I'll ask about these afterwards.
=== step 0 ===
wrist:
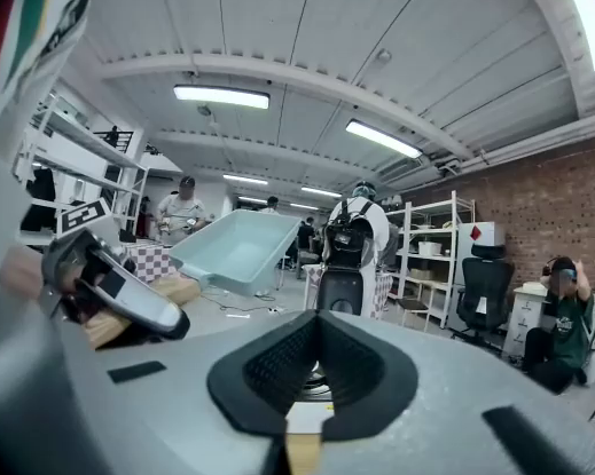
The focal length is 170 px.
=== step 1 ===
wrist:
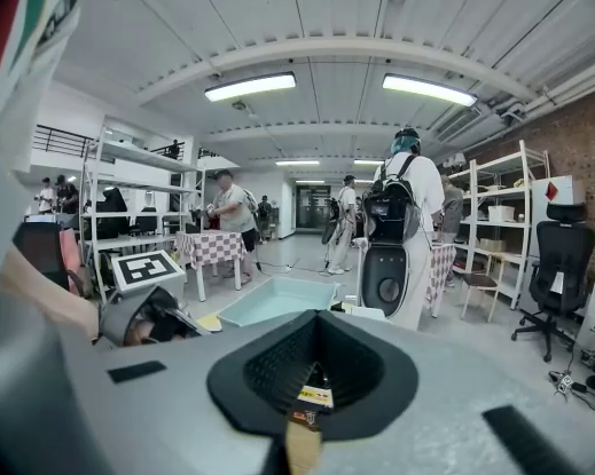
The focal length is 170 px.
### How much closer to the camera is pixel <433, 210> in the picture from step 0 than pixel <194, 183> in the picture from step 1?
3.0 feet

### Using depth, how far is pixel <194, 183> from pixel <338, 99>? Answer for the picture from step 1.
10.6 feet

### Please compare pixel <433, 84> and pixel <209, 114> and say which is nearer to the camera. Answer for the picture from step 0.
pixel <433, 84>

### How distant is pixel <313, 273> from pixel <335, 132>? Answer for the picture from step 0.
7.6 feet

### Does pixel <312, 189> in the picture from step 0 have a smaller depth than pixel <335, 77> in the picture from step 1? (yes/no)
no

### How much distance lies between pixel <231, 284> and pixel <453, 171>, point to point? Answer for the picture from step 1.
14.2 feet

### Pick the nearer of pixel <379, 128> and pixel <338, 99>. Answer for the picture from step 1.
pixel <338, 99>

